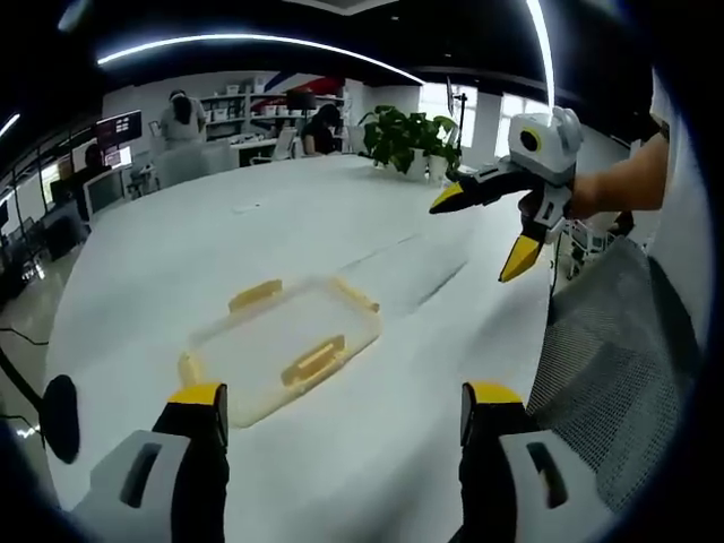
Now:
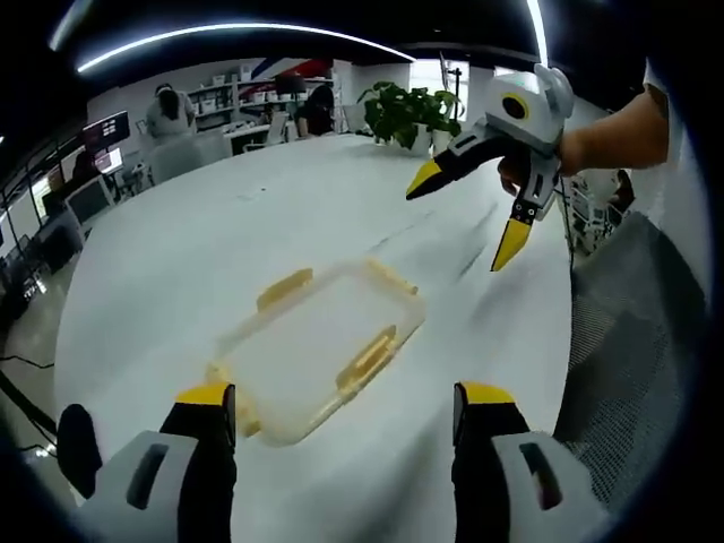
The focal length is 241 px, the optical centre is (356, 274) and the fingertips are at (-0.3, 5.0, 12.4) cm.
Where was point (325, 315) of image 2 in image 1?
[288, 322]
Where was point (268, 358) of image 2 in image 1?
[233, 354]
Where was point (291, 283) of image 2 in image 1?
[261, 291]
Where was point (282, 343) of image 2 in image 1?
[246, 342]
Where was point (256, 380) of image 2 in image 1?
[221, 371]
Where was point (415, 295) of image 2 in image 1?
[376, 312]
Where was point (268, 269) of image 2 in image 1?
[249, 277]
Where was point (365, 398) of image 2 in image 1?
[312, 399]
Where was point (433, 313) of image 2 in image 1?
[391, 330]
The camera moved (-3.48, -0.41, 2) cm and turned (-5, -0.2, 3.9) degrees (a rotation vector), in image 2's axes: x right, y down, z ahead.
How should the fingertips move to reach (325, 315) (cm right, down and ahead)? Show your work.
In image 1: (288, 322)
Lens distortion: too large to triangulate
Estimated depth: about 21.3 cm
Right of the camera = (x - centre x) * depth / focal length = (325 - 356) * 21.3 / 241 = -2.7 cm
Down from the camera = (y - centre y) * depth / focal length = (315 - 274) * 21.3 / 241 = 3.6 cm
From the fingertips = (right, down, depth) - fingertips = (-2.7, 3.6, 21.3) - (-0.3, 5.0, 12.4) = (-2.4, -1.4, 8.9) cm
Is that point where the fingertips would close? no
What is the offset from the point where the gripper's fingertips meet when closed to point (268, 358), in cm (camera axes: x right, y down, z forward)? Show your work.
In image 1: (233, 354)
Lens distortion: too large to triangulate
Estimated depth: about 17.6 cm
Right of the camera: about -7.1 cm
Down from the camera: about 6.7 cm
From the fingertips = (right, down, depth) - fingertips = (-7.1, 6.7, 17.6) - (-0.3, 5.0, 12.4) = (-6.8, 1.7, 5.2) cm
Is that point where the fingertips would close? no
